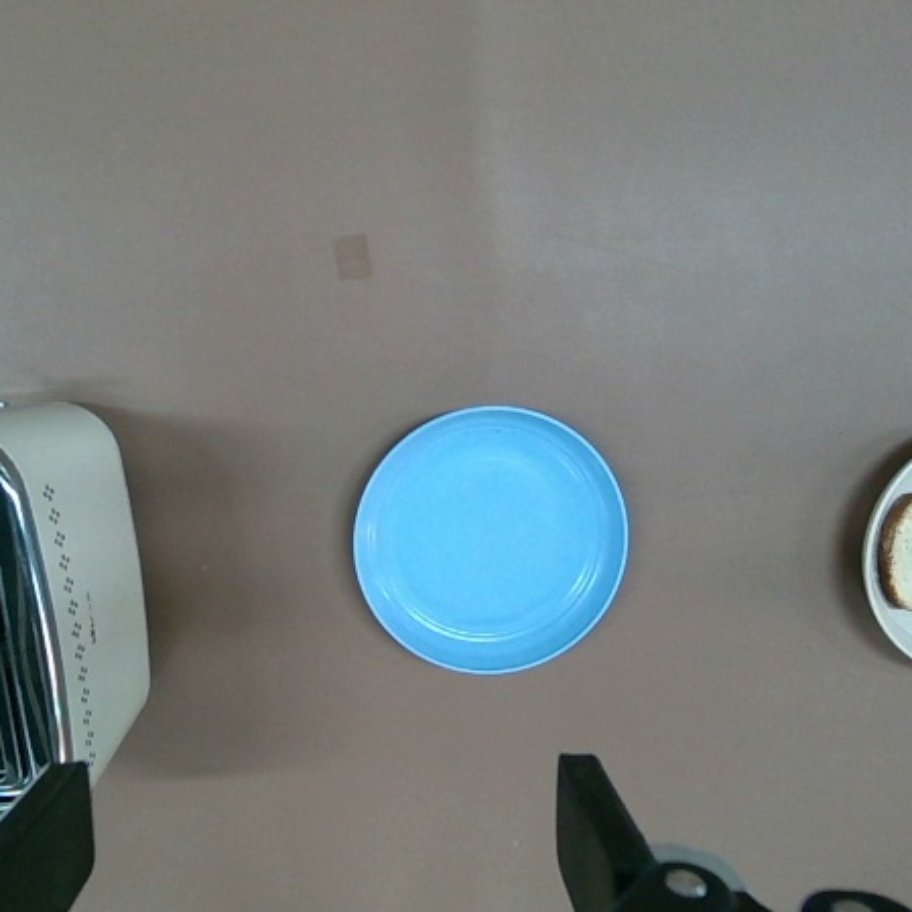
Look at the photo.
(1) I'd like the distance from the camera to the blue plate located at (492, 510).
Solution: 57.8 cm
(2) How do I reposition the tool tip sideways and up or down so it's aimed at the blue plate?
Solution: right: 9.2 cm and up: 0.2 cm
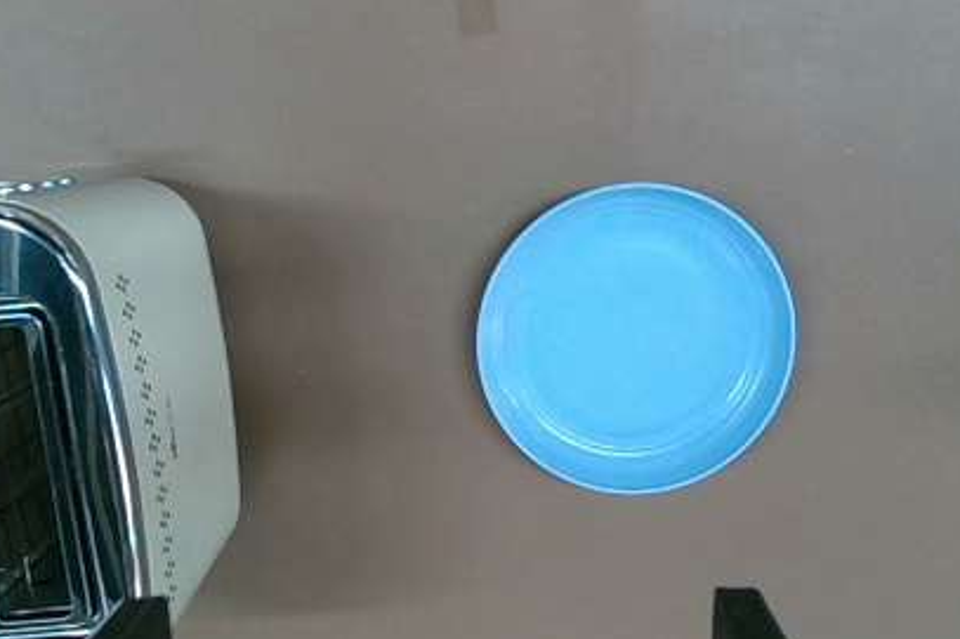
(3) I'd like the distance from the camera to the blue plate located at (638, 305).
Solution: 57.8 cm
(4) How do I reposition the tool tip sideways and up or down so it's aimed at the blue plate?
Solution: right: 9.2 cm and up: 0.2 cm
